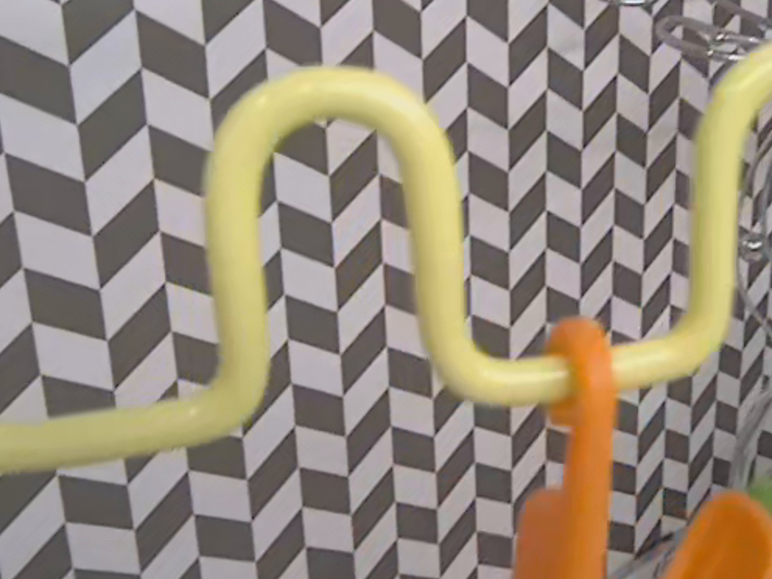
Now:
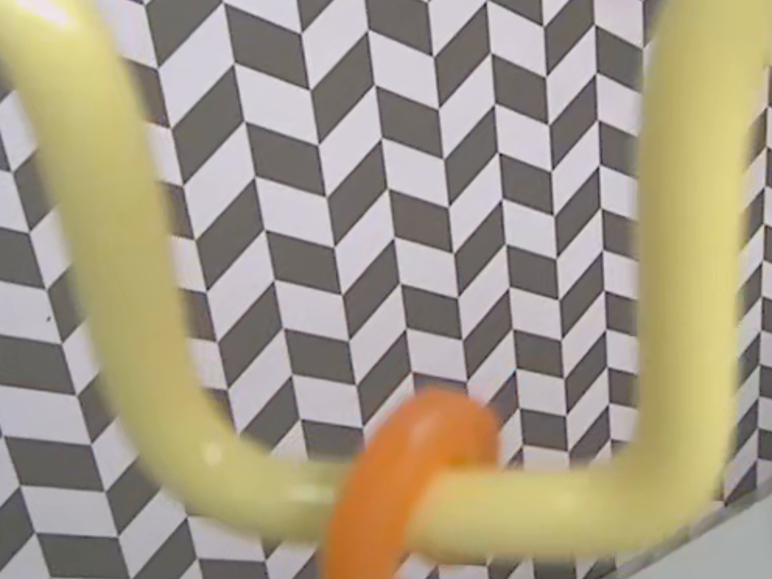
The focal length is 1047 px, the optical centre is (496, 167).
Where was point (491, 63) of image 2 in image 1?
[378, 182]
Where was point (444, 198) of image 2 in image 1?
[333, 303]
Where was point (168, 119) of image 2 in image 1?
[90, 227]
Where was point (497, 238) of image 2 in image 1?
[379, 341]
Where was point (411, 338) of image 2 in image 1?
[299, 434]
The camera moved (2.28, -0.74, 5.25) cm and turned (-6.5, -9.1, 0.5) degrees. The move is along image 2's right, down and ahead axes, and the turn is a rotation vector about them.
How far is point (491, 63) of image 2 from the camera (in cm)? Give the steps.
Same point in image 1: (378, 182)
Lens distortion: small
With the camera's turn undone = (378, 182) rotated by (6.5, 9.1, -0.5) degrees = (544, 63)
Parallax in x = 544 - 491 = 53 px
Pixels from centre = 544 - 496 = 48 px
Depth = (focal length × move right - pixels from centre × move ahead) / parallax = (1047 × 2.28 - 48 × 5.25) / 53 = (2387.16 - 252) / 53 = 2135.16 / 53 = 40.3 cm
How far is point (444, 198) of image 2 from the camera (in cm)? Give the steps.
Same point in image 1: (333, 303)
Lens distortion: small
With the camera's turn undone = (333, 303) rotated by (6.5, 9.1, -0.5) degrees = (502, 183)
Parallax in x = 502 - 444 = 58 px
Pixels from centre = 502 - 496 = 6 px
Depth = (focal length × move right - pixels from centre × move ahead) / parallax = (1047 × 2.28 - 6 × 5.25) / 58 = (2387.16 - 31.5) / 58 = 2355.66 / 58 = 40.6 cm
